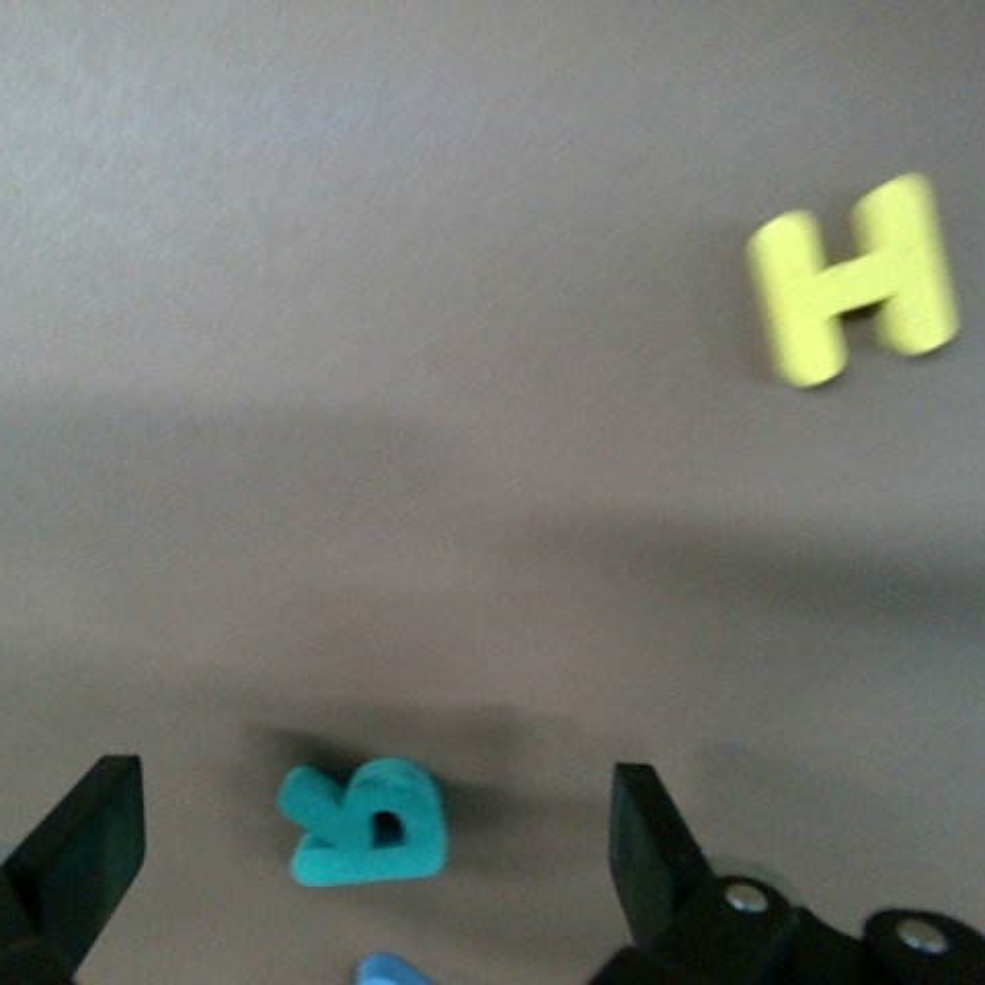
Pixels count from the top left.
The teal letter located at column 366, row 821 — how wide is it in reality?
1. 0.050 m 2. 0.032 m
2

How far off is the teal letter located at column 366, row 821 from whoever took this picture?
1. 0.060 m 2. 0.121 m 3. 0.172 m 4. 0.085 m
3

